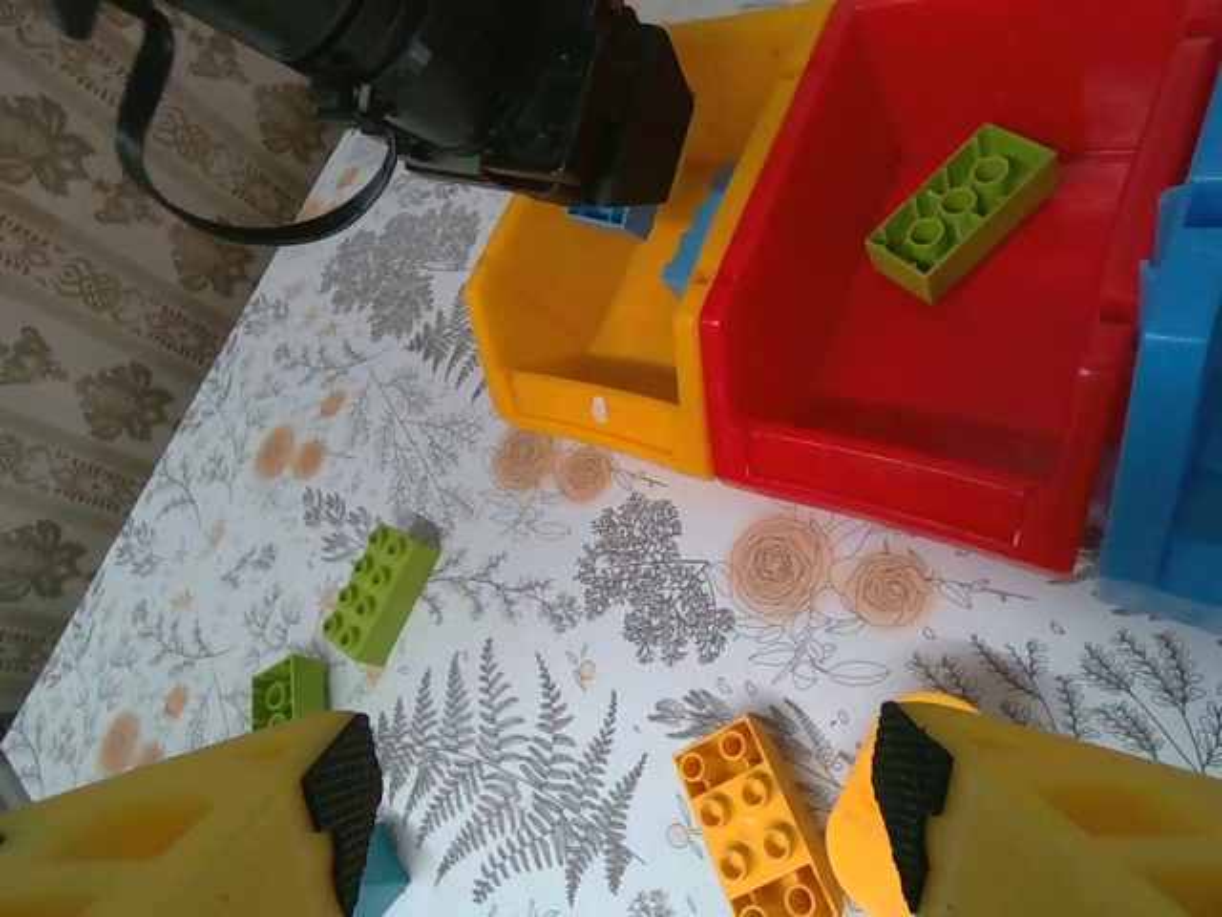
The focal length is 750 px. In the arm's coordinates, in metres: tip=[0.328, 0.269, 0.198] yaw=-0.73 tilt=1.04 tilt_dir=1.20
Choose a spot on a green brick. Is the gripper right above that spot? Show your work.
Green brick: pixel (999, 176)
Spot straight below the gripper: (919, 811)
Gap right in the picture ≈ 0.077 m
Gap up in the picture ≈ 0.211 m
Picture right, in the arm's axes = (cos(yaw), sin(yaw)) = (cos(-0.73), sin(-0.73)) = (0.745, -0.667)
Picture up, in the arm's axes = (-sin(yaw), cos(yaw)) = (0.667, 0.745)
Move = gap right × picture right + gap up × picture up = 0.077 × (0.745, -0.667) + 0.211 × (0.667, 0.745) = (0.198, 0.106) m
Goal = tip + move = (0.328, 0.269) + (0.198, 0.106) = (0.526, 0.375) m
Distance to move = √(0.198² + 0.106²) = 0.225 m
Lined up (within 0.02 m)? 0.225 ≥ 0.02, so no
